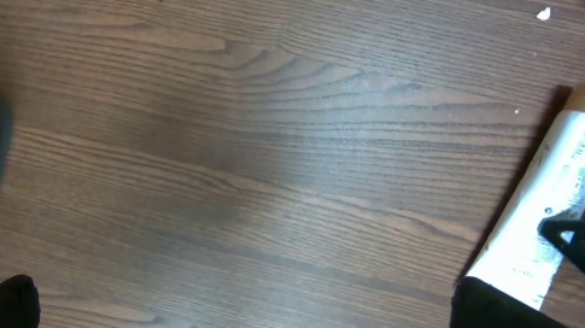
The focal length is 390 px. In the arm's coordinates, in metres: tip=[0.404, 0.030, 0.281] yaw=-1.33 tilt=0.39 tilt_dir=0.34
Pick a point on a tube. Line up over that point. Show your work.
Tube: at (518, 262)
Going straight down, the gripper lands at: (252, 173)
Offset right in the image ~ 0.248 m
Offset up in the image ~ -0.079 m
Image right, in the arm's axes = (cos(yaw), sin(yaw)) = (cos(-1.33), sin(-1.33)) = (0.238, -0.971)
Image up, in the arm's axes = (-sin(yaw), cos(yaw)) = (0.971, 0.238)
Move = offset right * image right + offset up * image up = 0.248 * (0.238, -0.971) + (-0.079) * (0.971, 0.238) = (-0.018, -0.260) m
Goal = tip + move = (0.404, 0.030) + (-0.018, -0.260) = (0.386, -0.230) m
Length of the move = sqrt((-0.018)**2 + (-0.260)**2) = 0.261 m
Lined up before the move (within 0.02 m)? 0.261 >= 0.02, so no
